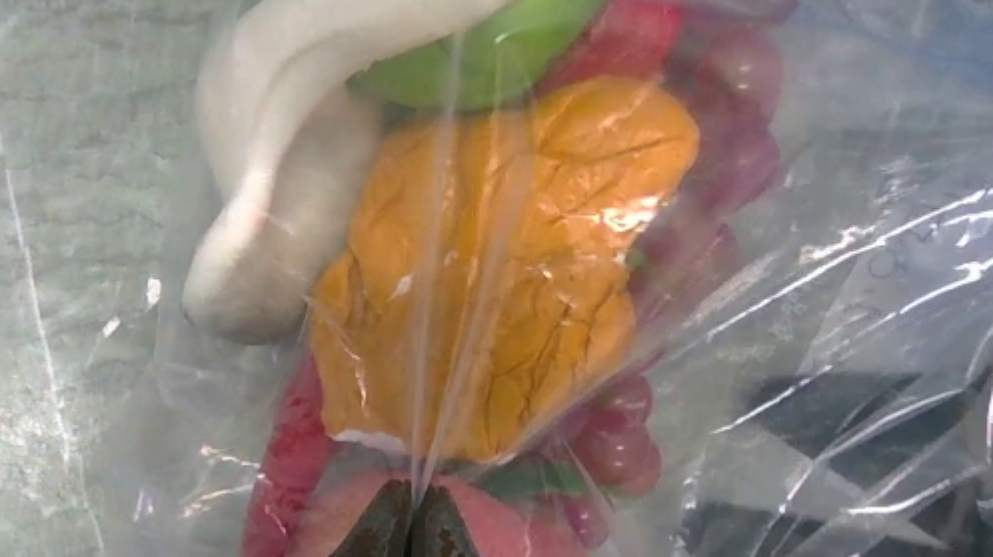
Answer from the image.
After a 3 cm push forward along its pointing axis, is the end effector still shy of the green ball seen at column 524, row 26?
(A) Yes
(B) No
A

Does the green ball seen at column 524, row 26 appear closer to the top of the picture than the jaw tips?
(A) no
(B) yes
B

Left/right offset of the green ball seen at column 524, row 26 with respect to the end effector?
right: 1.7 cm

